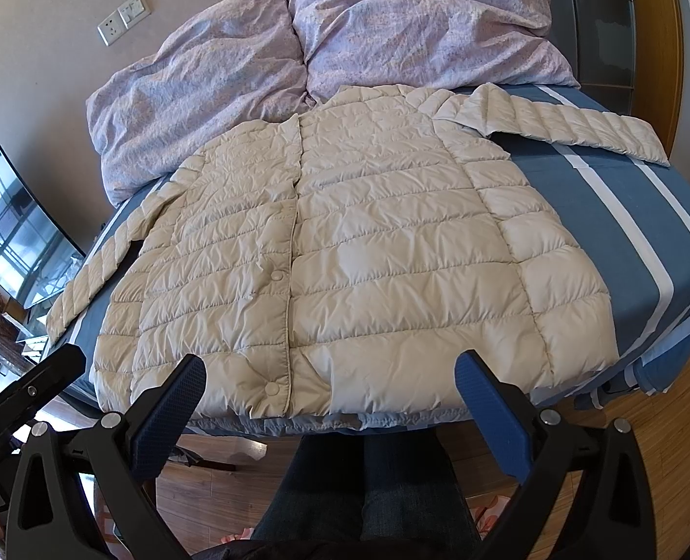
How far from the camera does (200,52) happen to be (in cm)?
45.0

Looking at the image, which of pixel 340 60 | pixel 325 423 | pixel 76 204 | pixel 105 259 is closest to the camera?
pixel 325 423

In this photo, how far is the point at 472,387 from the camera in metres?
0.10

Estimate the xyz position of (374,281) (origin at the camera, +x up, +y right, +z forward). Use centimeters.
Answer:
(-0.2, 2.4, 24.4)

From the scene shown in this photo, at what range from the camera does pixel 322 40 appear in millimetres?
459

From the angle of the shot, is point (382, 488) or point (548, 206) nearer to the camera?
point (548, 206)

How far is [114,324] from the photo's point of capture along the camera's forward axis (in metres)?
0.28

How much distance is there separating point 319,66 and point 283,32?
0.12 m

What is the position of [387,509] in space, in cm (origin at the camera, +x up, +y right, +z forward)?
(-28.7, 5.7, 29.2)

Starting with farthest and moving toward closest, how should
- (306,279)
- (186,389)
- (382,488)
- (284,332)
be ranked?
(382,488), (306,279), (284,332), (186,389)

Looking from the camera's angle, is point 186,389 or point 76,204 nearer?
point 186,389

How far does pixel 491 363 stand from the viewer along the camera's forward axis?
172mm

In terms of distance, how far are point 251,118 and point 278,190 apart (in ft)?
1.04

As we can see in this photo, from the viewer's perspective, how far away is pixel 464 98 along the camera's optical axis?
41.3 cm

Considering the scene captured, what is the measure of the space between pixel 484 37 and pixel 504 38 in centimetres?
5.4

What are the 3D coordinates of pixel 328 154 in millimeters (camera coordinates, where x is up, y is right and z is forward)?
(177, -22, 397)

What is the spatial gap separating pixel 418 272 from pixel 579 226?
0.601 feet

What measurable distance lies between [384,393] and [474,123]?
368 millimetres

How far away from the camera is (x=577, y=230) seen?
0.750ft

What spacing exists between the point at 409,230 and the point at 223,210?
0.25 m

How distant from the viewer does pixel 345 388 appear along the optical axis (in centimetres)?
18.7

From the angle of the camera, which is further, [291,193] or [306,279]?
[291,193]

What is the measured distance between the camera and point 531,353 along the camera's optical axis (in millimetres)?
165
